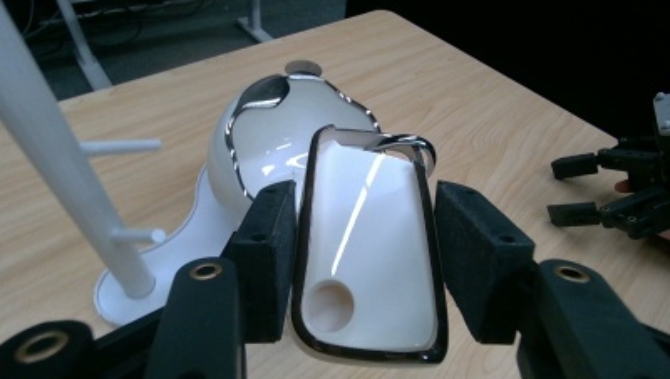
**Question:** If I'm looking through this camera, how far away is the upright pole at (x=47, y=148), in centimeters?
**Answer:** Somewhere near 15cm.

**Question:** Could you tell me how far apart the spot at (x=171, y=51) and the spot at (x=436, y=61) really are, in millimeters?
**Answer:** I'd say 1406mm.

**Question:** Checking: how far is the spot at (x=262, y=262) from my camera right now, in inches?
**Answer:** Maybe 3in.

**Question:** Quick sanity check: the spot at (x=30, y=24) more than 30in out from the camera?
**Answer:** Yes.

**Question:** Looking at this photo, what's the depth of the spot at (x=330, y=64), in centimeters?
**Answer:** Maybe 49cm.

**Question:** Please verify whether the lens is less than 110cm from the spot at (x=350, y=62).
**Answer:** Yes.

